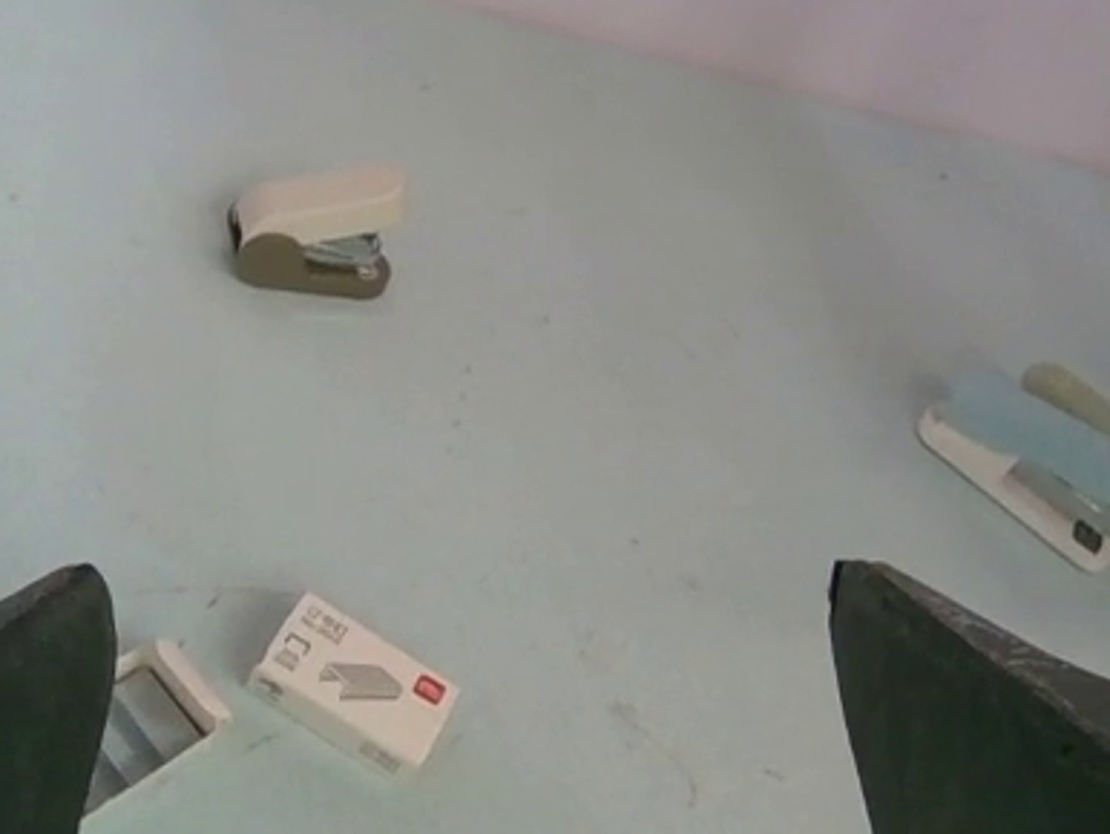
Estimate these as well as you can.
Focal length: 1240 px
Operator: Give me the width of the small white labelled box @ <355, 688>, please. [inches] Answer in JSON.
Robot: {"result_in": 1.3}
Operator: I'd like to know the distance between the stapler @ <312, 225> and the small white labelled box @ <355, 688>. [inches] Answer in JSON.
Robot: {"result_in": 7.3}
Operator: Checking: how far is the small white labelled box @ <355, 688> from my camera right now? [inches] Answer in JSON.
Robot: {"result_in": 13.8}
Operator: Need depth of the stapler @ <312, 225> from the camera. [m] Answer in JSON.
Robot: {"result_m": 0.456}
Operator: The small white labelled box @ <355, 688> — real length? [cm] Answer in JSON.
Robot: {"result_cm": 5.5}
